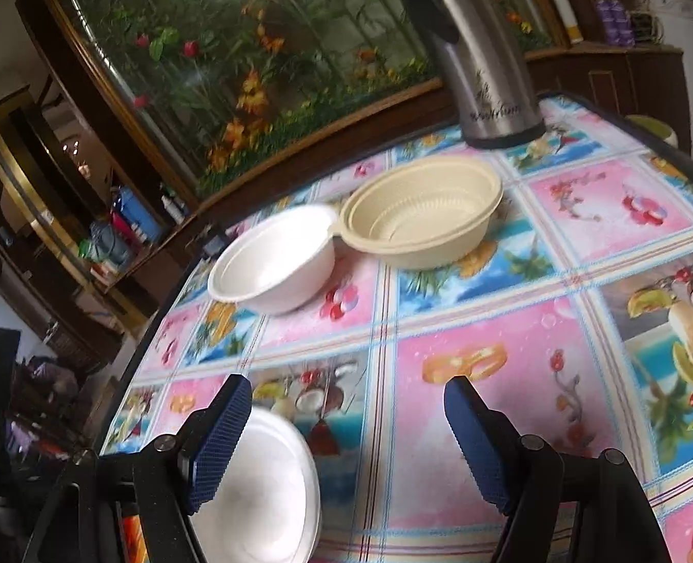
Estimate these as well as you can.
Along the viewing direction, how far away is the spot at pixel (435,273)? about 24.9 centimetres
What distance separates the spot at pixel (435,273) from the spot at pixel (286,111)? about 118.3 centimetres
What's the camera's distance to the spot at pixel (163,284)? about 153.8 centimetres
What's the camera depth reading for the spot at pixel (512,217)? about 24.8 centimetres
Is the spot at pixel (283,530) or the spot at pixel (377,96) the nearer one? the spot at pixel (283,530)
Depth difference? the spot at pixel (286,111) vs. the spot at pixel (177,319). about 68.0 centimetres
